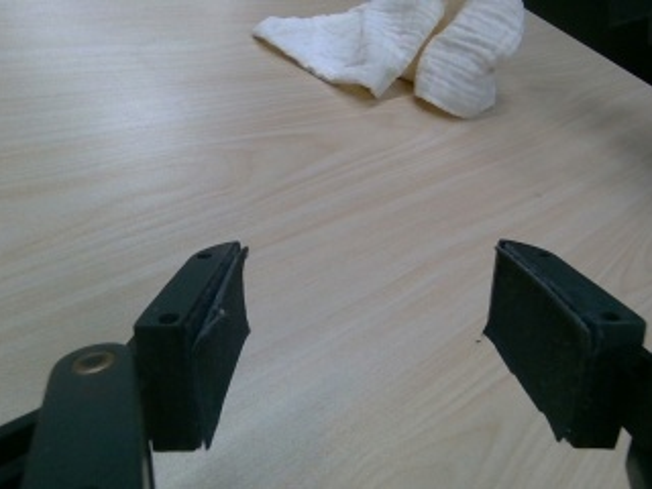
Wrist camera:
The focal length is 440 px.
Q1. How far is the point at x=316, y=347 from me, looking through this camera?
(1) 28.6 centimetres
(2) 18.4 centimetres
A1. 2

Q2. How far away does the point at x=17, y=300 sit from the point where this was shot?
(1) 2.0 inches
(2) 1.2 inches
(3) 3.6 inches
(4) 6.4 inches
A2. 4

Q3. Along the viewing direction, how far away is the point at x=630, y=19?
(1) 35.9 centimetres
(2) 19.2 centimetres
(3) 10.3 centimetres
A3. 1

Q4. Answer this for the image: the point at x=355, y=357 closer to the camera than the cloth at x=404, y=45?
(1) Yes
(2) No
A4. 1

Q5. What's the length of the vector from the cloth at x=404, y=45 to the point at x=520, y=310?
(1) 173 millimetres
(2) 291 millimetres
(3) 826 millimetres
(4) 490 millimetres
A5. 2

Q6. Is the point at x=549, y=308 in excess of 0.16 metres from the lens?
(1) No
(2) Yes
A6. 1

